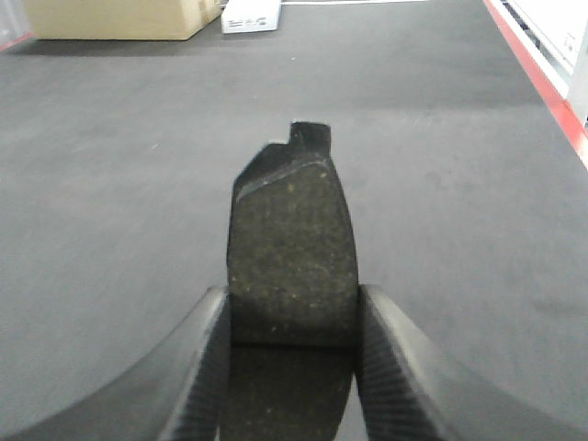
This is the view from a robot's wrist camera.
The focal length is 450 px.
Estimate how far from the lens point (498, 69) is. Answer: about 83.8cm
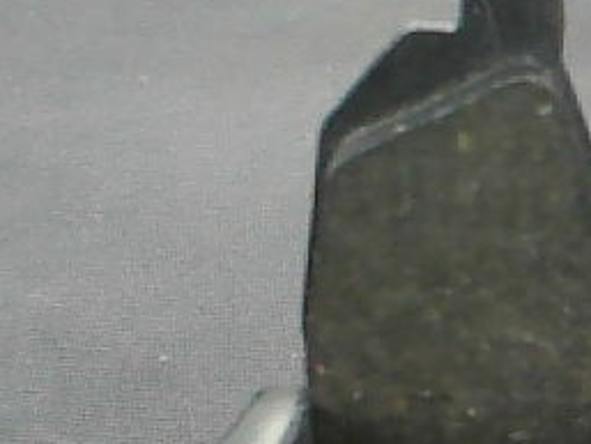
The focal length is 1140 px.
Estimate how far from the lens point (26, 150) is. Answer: about 62.5cm
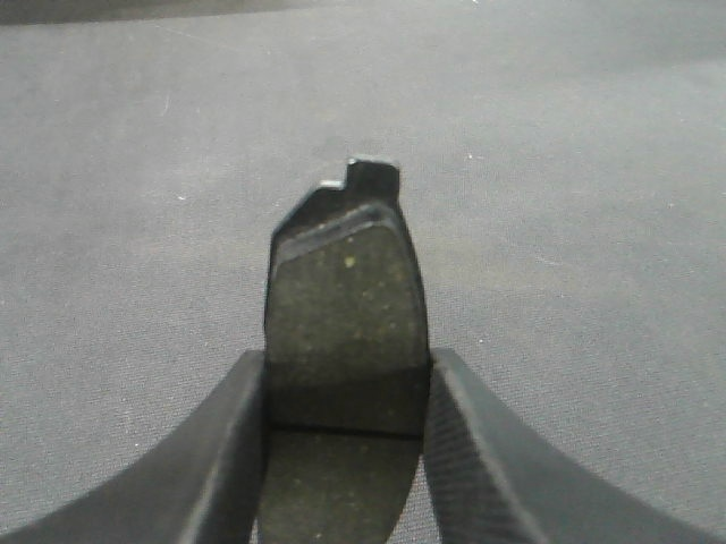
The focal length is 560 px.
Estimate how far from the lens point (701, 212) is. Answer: about 47.2cm
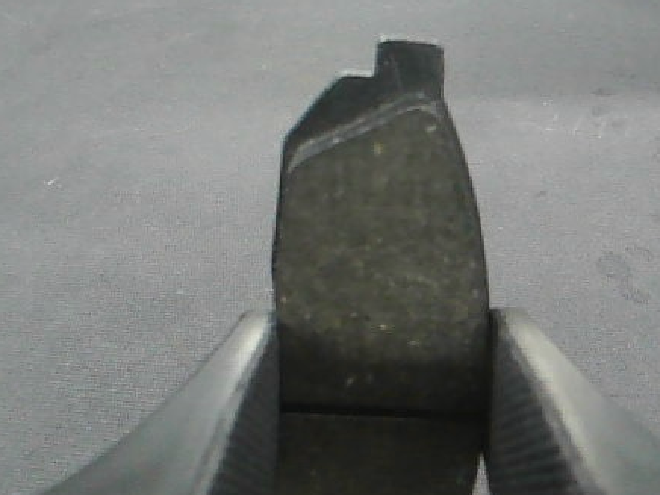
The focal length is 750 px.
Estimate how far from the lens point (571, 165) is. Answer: about 52.3cm
